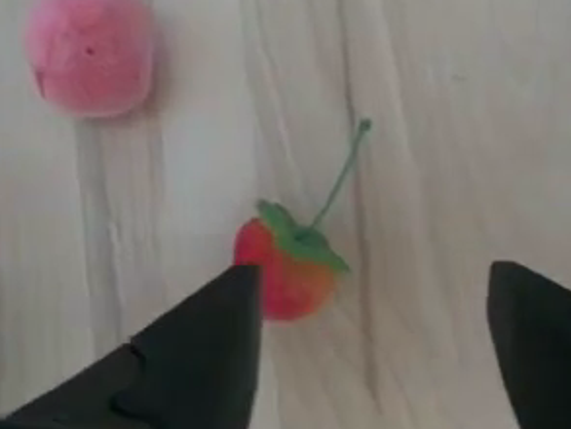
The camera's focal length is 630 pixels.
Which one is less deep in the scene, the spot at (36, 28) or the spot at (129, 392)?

spot at (129, 392)

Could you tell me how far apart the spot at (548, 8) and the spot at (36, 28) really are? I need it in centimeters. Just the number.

13.0

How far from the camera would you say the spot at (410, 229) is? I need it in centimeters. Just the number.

16.3

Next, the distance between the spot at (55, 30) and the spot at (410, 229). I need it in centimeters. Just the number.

9.9

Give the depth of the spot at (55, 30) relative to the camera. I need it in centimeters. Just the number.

14.7

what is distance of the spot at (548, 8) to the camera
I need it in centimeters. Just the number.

16.1

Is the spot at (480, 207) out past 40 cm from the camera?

No

